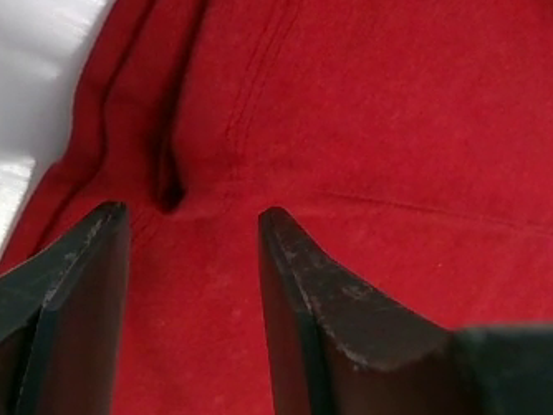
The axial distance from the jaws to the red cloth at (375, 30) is 0.045 m.
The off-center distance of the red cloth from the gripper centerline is 0.046 m right.
